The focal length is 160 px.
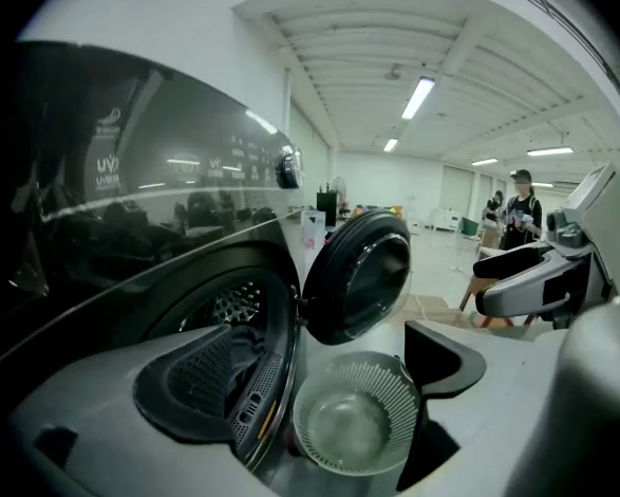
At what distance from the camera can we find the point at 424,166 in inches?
176.83

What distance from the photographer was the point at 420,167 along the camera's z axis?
4541mm

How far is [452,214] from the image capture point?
4.532 meters

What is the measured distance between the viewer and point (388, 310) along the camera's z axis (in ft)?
1.672

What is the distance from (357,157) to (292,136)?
3.750m

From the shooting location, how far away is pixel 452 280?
1803mm

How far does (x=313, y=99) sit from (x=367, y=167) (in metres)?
3.421

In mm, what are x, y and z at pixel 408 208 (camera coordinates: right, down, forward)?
(3539, -1439, 5091)

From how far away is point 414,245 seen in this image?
131.36 inches

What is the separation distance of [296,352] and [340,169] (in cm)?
595.6

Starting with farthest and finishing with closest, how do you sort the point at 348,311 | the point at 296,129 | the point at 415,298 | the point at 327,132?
the point at 327,132
the point at 296,129
the point at 415,298
the point at 348,311

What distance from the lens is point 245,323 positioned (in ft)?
1.317

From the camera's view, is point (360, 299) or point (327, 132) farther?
point (327, 132)

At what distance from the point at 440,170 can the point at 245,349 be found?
22.806ft

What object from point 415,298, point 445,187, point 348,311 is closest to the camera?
point 348,311

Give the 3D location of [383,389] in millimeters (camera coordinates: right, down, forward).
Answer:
(254, 497, 417)

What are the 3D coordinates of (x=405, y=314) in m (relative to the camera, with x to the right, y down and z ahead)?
(0.727, 0.512, 1.060)

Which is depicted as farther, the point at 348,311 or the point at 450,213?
the point at 450,213

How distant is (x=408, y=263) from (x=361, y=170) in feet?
18.469

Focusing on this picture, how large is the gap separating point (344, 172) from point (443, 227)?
4.183m

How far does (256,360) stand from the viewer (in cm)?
35.3

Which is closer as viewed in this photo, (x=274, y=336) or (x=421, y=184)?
(x=274, y=336)

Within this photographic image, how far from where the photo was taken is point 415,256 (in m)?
2.746
